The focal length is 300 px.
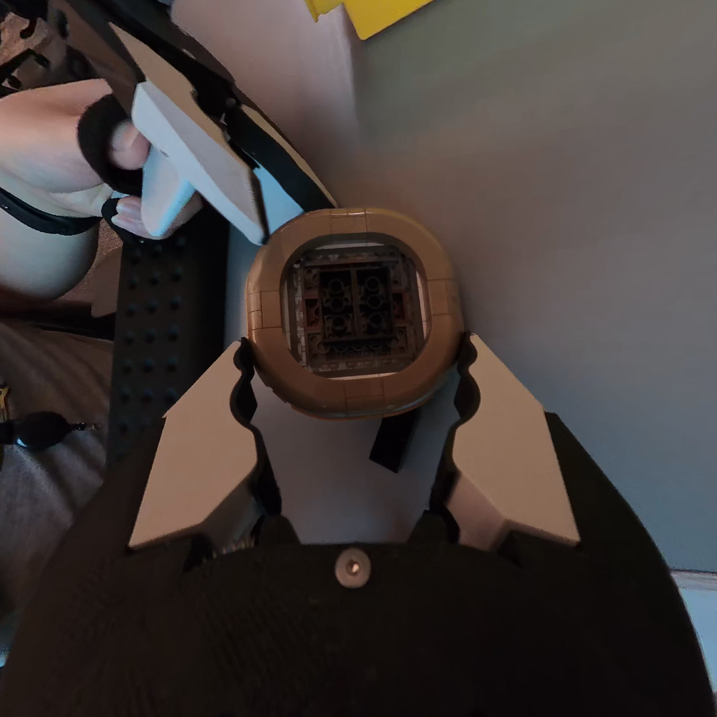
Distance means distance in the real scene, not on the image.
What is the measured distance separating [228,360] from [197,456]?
1.73 inches

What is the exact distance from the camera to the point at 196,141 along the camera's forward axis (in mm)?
108

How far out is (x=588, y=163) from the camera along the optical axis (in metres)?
0.137

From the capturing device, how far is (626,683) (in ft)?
0.129

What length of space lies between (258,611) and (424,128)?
0.216m

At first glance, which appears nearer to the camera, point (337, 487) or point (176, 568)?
point (176, 568)

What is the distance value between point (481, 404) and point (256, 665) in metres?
0.075

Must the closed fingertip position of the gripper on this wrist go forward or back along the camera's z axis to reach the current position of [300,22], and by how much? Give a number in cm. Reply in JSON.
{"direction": "forward", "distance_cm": 6.1}

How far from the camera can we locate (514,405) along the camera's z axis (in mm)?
90

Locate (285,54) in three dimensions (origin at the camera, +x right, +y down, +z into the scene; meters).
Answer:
(-0.053, -0.220, 0.218)

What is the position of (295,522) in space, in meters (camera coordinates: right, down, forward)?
(-0.038, 0.097, 0.179)

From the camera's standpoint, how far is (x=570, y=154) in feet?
0.458

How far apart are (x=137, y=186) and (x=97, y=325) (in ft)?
1.218

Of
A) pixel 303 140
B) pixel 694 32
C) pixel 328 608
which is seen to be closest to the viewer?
pixel 328 608

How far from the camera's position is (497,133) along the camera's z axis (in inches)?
6.06

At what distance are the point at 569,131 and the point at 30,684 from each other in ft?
0.759

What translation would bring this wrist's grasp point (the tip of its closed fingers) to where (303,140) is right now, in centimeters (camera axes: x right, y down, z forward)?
(-3.6, -13.5, 5.1)

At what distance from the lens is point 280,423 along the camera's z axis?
0.190 m

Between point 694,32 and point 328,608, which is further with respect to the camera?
point 694,32

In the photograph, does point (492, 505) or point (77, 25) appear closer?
point (492, 505)

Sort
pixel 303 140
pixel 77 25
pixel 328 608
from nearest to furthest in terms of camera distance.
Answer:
pixel 328 608
pixel 77 25
pixel 303 140

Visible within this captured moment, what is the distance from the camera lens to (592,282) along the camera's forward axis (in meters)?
0.132

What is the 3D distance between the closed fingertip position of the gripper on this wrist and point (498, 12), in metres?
0.186

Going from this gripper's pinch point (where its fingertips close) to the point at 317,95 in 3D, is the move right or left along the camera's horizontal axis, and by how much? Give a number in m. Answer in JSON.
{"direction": "left", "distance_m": 0.026}

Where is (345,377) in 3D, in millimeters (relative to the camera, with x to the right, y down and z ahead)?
(-5, 8, 127)

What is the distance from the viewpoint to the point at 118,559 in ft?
0.181
